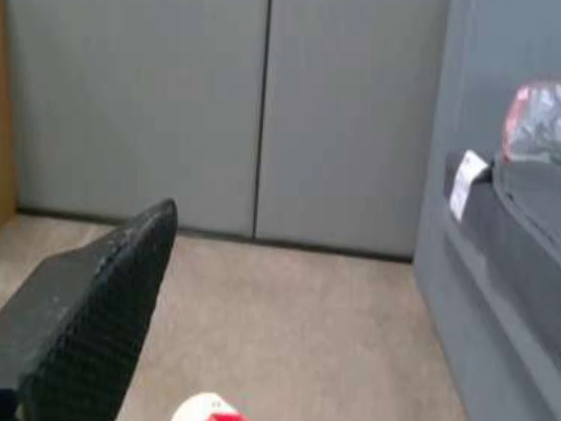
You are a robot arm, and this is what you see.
Where along the depth axis is the surface at (502, 188), counting from the camera, in centimetres? Number only. Answer: 70.1
Depth of the surface at (429, 17) from the viewer, in centimetres? Number only. Answer: 110.4
Tell me which of the surface at (251, 89) and the surface at (200, 340) sits nearer to the lens. Answer: surface at (200, 340)
Tell me: the surface at (413, 167) or the surface at (473, 267), which is nearer the camera? Answer: surface at (473, 267)
Checking: how far is the surface at (240, 153) from my camera right now, in centimetres? Number only. Answer: 120.8
